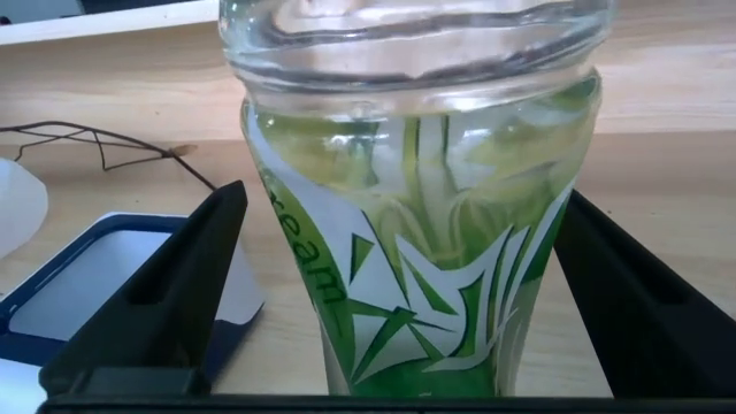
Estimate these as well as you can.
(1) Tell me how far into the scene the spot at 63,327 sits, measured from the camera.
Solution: 15.6 centimetres
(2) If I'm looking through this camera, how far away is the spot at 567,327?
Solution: 20.3 centimetres
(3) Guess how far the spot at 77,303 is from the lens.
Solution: 16.6 centimetres
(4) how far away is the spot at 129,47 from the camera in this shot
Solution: 49.5 centimetres
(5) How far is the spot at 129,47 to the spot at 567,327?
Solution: 58.7 centimetres
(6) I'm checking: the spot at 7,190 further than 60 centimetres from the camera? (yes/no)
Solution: no
